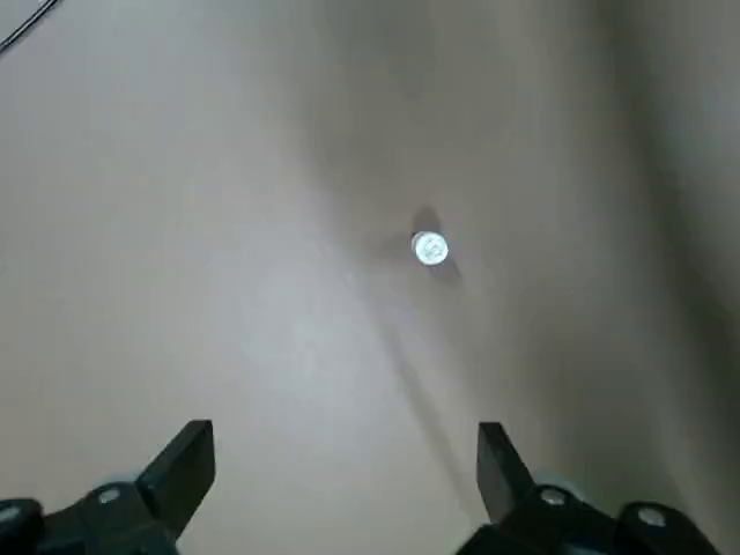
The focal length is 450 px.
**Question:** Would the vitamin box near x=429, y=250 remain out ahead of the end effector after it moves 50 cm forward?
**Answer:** no

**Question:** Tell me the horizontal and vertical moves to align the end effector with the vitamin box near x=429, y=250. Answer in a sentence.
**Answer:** To line the gripper up with the vitamin box near x=429, y=250, it should move 6.3 cm to the right and 4.5 cm up.

